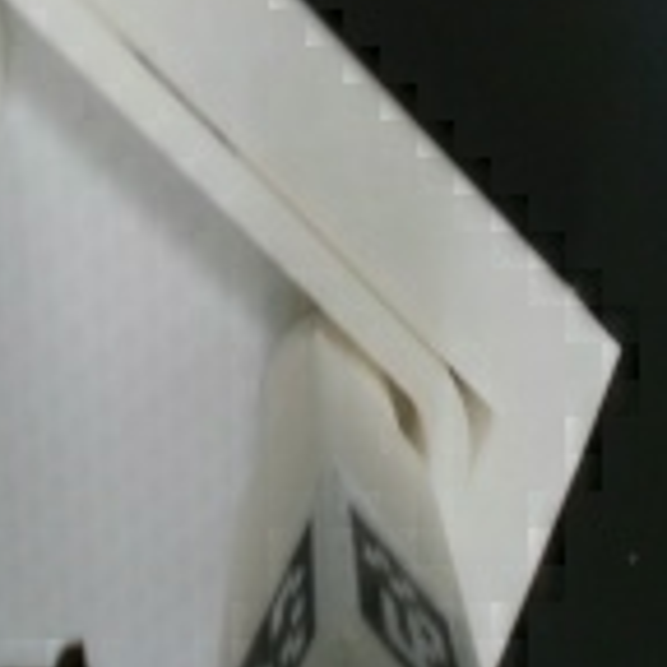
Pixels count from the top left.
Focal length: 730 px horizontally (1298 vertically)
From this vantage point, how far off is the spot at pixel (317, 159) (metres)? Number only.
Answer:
0.149
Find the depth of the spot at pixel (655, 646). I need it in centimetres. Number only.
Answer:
20.4
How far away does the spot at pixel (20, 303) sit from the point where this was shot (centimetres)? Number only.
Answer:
17.6
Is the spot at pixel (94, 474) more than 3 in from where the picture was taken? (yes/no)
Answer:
Yes
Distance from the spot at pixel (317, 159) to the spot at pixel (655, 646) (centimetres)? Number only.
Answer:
12.8
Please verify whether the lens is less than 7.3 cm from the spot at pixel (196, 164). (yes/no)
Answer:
No
